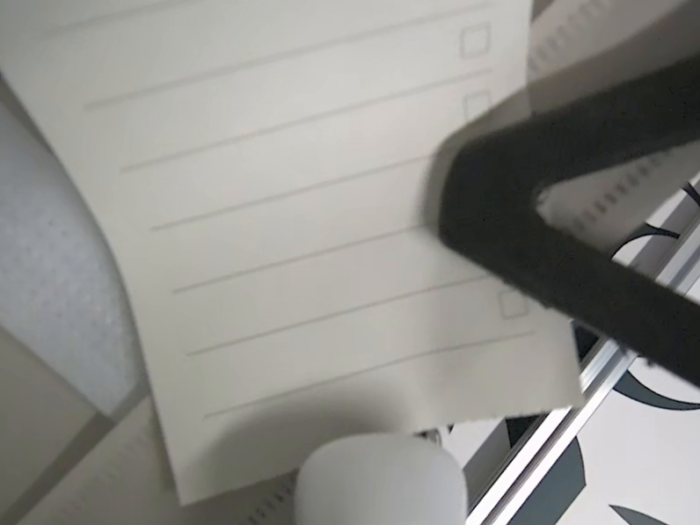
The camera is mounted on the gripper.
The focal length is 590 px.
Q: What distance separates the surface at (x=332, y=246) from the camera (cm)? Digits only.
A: 9.2
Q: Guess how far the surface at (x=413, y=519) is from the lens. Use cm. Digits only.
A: 7.3
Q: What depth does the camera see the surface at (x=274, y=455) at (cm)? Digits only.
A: 9.6
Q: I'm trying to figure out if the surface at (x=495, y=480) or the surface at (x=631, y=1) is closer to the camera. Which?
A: surface at (x=631, y=1)
